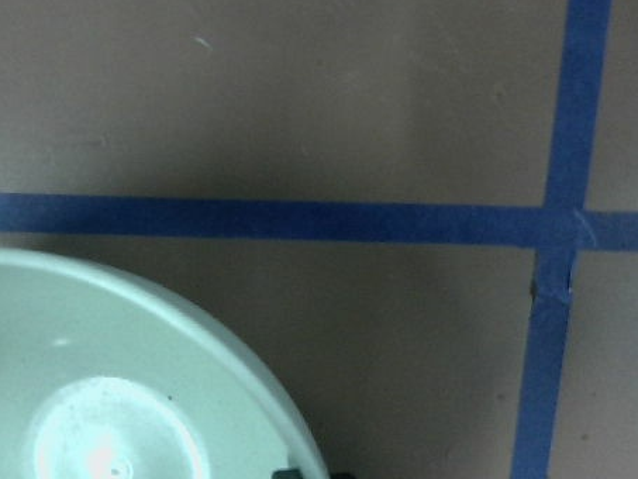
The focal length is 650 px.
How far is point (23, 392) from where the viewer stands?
17.4 centimetres

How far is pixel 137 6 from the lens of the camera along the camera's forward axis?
0.155m

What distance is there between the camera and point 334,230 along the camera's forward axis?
16.5 cm

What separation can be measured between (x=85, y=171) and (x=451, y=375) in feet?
0.354

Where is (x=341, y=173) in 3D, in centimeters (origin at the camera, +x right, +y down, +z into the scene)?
(0.5, -1.6, 16.3)

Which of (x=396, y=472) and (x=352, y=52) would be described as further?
(x=396, y=472)

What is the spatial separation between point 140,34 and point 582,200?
0.375ft

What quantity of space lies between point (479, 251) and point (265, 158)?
0.191ft

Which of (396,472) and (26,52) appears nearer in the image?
(26,52)

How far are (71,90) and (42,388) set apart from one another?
3.16 inches

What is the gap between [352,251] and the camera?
0.546 ft

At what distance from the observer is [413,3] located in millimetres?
156

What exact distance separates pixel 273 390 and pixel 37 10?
0.353 ft

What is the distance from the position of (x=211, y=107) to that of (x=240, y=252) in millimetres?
36

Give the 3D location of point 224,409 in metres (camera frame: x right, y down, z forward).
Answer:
(-0.025, 0.045, 0.171)

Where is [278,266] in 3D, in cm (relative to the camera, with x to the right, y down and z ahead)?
(-1.0, 0.7, 16.7)

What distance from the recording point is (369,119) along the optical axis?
0.161 metres

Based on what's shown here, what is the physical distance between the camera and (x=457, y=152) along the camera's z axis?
0.534ft

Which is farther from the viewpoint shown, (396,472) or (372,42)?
(396,472)

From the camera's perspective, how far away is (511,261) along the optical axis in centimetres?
16.8

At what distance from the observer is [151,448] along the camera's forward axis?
0.582 ft
